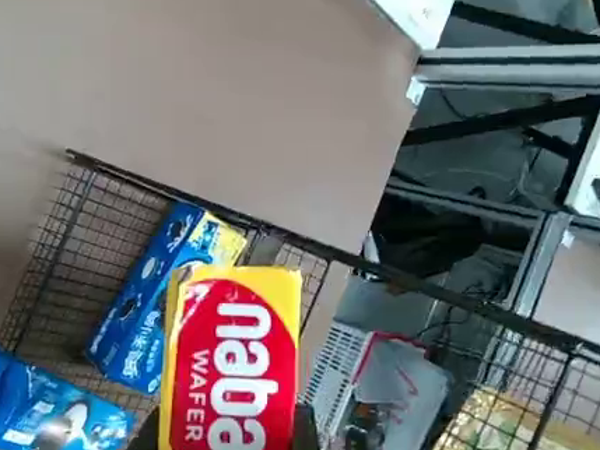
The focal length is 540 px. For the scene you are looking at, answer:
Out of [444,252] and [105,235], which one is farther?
[444,252]

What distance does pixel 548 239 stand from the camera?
49.38 inches

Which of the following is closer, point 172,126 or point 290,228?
point 172,126

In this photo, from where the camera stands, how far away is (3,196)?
429mm

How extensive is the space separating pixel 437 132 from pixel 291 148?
1.079m

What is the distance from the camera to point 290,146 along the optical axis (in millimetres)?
627

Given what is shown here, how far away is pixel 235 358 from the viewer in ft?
0.414

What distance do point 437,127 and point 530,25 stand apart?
0.375m

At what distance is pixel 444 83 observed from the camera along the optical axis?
2.369 ft

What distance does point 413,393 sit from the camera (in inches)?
70.10

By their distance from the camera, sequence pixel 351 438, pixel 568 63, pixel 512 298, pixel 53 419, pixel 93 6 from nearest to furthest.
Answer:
1. pixel 53 419
2. pixel 93 6
3. pixel 568 63
4. pixel 512 298
5. pixel 351 438

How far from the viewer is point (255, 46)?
56.3cm

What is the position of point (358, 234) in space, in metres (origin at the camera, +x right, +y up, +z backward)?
(0.078, -0.013, -0.744)

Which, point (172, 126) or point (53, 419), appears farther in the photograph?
point (172, 126)

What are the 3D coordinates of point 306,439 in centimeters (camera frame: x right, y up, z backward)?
(0.2, -5.1, -12.6)

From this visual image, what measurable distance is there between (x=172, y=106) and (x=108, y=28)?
0.090 m

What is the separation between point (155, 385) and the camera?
0.495 m

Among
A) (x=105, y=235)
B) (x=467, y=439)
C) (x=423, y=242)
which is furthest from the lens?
(x=423, y=242)

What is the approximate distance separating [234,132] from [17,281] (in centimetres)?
25.7

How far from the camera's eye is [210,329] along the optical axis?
0.128 m

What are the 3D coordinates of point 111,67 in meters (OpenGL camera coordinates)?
(-0.166, 0.138, -0.466)

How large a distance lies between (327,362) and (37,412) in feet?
4.483

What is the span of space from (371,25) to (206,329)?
0.615m
